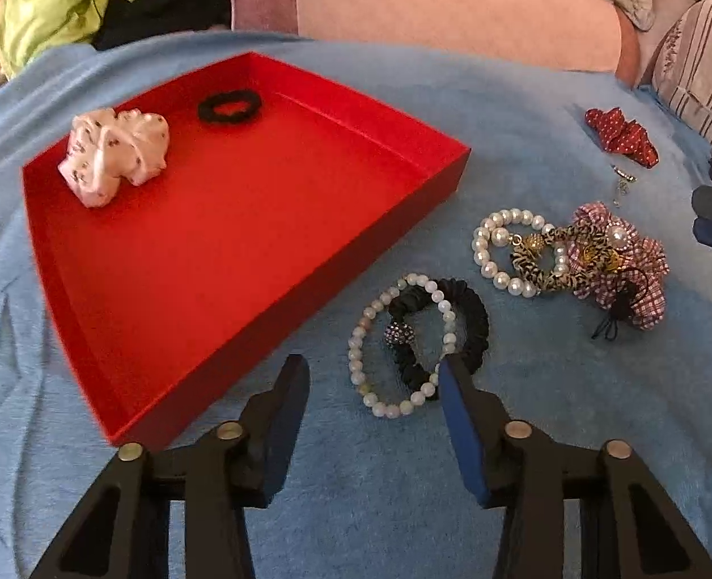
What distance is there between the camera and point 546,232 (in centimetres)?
19.5

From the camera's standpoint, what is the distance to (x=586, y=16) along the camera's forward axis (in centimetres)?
38.9

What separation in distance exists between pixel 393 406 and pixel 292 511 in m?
0.06

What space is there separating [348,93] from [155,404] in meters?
0.23

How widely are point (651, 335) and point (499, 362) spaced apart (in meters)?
0.12

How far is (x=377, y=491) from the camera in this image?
120 mm

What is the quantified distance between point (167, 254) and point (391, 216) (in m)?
0.12

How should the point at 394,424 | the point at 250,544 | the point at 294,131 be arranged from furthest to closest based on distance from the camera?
the point at 294,131, the point at 394,424, the point at 250,544

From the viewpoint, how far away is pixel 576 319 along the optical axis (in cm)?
17.1

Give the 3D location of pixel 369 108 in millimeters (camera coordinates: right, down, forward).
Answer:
(9, -129, 225)

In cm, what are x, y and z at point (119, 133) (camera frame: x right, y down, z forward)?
(-15.5, -9.8, 17.1)

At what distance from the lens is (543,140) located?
10.94 inches

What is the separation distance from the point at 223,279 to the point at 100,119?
17.1 centimetres

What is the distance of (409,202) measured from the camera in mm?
171

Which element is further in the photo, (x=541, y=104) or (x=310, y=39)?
(x=310, y=39)

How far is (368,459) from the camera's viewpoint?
0.13 meters

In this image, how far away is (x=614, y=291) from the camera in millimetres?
165

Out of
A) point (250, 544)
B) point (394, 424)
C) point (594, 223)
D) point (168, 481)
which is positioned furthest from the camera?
point (594, 223)

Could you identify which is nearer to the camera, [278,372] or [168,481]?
[168,481]

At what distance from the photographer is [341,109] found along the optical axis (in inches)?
9.55

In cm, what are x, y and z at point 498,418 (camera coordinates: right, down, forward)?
(3.6, 3.4, 8.0)

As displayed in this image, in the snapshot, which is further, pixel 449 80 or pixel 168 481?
pixel 449 80

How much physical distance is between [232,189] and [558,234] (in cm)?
20.7
